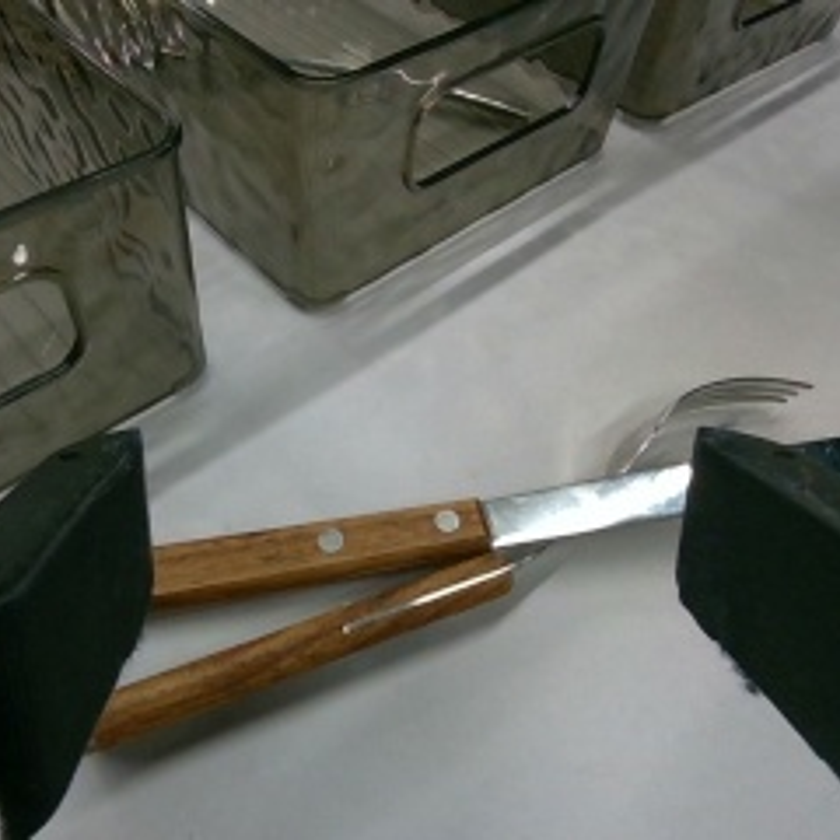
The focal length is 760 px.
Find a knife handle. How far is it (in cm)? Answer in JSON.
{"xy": [215, 568], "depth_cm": 17.1}
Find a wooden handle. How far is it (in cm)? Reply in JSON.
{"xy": [215, 680], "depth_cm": 15.4}
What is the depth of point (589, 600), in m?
0.184
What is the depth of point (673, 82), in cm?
29.2
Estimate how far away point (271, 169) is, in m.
0.205
